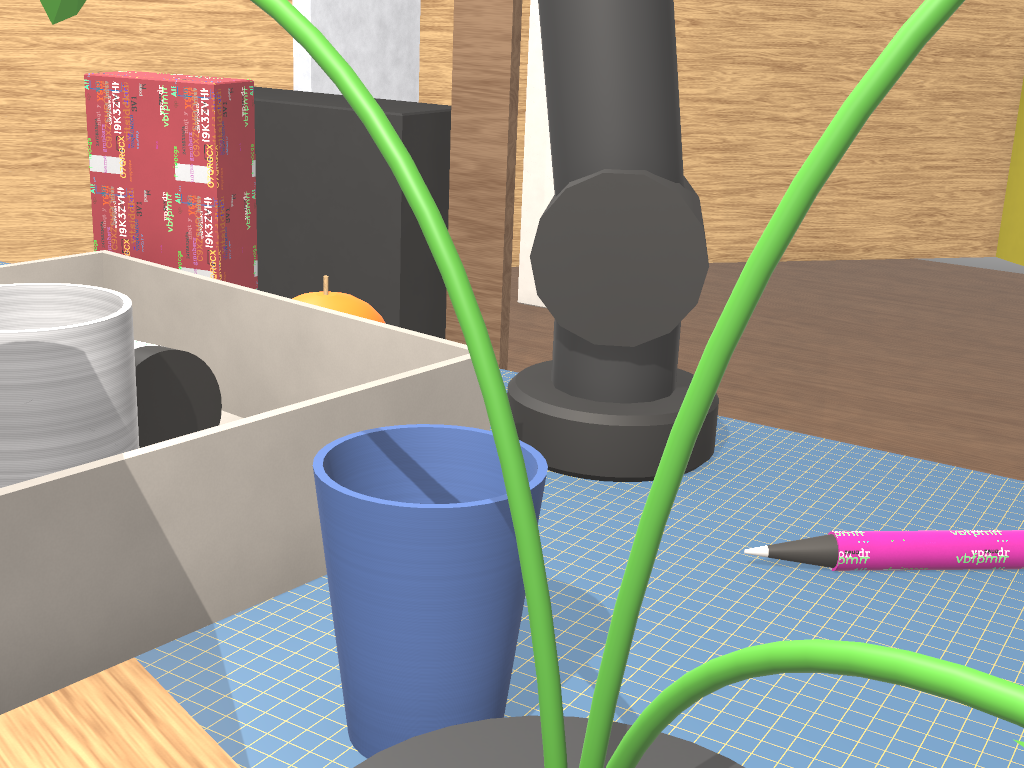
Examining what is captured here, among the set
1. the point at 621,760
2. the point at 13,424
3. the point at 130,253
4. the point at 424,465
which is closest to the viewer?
the point at 621,760

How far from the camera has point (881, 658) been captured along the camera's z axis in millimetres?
142

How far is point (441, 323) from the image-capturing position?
2628 millimetres

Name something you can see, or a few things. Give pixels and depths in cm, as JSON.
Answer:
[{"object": "cup", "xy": [421, 576], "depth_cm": 36.3}]

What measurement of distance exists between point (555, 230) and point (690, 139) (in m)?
3.758

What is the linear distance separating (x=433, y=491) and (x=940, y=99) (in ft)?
14.558

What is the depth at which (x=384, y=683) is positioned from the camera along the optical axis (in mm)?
381

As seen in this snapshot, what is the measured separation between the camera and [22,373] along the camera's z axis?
0.448 m

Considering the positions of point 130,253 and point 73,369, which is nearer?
point 73,369

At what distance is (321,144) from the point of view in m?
2.497

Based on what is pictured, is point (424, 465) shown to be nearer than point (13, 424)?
Yes

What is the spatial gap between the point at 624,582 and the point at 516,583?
18.7 centimetres

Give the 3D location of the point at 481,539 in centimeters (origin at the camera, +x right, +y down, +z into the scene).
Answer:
(-0.9, 4.4, 36.3)

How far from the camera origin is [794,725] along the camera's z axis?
42.6 centimetres

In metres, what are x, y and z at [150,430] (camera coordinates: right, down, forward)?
(-0.157, 0.020, 0.551)

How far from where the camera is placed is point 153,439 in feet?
1.813

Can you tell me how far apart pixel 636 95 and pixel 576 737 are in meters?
0.403

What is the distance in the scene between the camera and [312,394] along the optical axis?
0.651 metres
